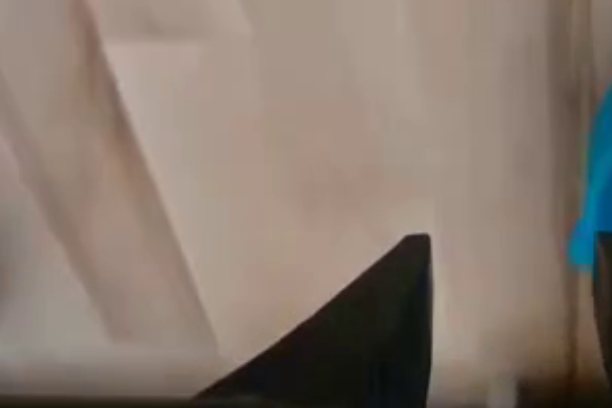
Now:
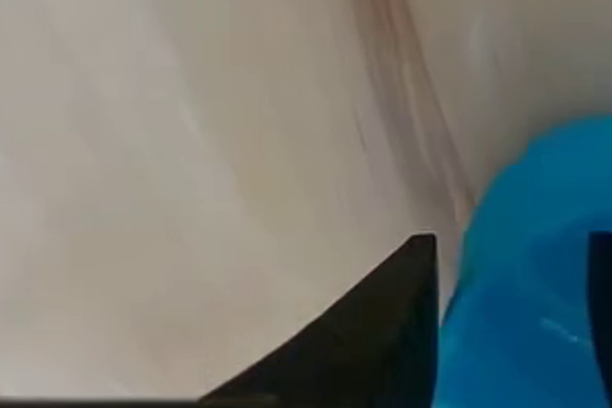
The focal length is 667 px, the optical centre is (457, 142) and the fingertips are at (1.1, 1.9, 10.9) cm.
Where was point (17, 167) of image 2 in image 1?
[256, 38]
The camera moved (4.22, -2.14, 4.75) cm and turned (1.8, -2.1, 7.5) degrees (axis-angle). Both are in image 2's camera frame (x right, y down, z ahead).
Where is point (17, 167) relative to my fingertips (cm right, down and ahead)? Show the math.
In image 1: (256, 38)
Lens distortion: small
Without the rotation = (256, 38) rotated by (-1.8, 2.1, -7.5) degrees = (273, 85)
Shift in x = 273 - 17 = 256 px
Pixels from centre = 273 - 457 = -184 px
Depth = (focal length * move right - pixels from centre * move ahead) / shift = (667 * 4.22 - (-184) * 4.75) / 256 = (2814.74 - (-874)) / 256 = 3688.74 / 256 = 14.4 cm
Right of the camera = (x - centre x) * depth / focal length = (17 - 457) * 14.4 / 667 = -9.5 cm
Down from the camera = (y - centre y) * depth / focal length = (167 - 142) * 14.4 / 667 = 0.5 cm
Offset = (right, down, depth) - fingertips = (-9.5, 0.5, 14.4) - (1.1, 1.9, 10.9) = (-10.6, -1.4, 3.5) cm
Would the fingertips close on that exact spot? no
